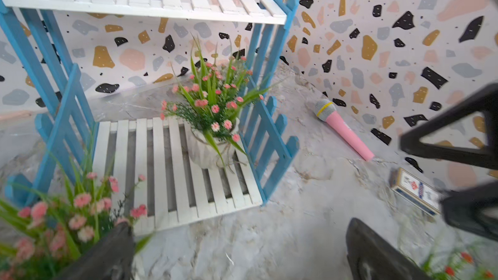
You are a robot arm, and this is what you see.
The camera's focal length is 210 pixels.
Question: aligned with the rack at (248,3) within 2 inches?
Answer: No

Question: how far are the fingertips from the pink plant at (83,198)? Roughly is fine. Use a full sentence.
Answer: The straight-line distance between the gripper tips and the pink plant at (83,198) is 7 inches.

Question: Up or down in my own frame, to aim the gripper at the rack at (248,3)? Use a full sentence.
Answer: For pointing at the rack at (248,3), the required vertical shift in the tool frame is up.

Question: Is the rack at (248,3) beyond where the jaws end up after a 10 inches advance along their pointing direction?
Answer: No

